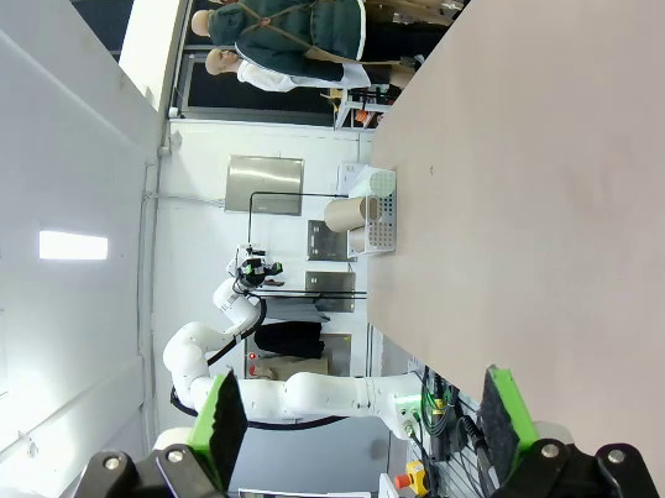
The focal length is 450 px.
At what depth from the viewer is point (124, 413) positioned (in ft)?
11.648

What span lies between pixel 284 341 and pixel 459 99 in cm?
374.9

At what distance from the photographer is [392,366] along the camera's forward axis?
4.182 metres

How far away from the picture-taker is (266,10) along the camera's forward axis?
6.634ft

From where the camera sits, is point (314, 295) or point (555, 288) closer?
point (555, 288)

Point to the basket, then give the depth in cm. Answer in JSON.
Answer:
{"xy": [381, 224], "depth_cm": 110.8}

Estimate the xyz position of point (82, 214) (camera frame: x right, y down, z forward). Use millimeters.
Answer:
(-1728, -237, 2768)

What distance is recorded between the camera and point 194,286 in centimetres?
438.9

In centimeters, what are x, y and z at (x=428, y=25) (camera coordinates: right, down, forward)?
(51.7, -124.0, 223.7)

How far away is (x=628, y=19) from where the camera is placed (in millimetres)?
283

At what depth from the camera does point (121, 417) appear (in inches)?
137.39

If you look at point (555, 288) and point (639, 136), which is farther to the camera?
point (555, 288)

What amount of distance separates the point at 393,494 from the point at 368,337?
326.3 centimetres

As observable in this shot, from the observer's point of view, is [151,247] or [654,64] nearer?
[654,64]

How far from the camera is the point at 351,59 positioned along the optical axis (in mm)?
2139

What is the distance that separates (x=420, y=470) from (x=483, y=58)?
956 mm

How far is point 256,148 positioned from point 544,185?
434.2cm

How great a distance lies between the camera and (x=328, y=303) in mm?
4464
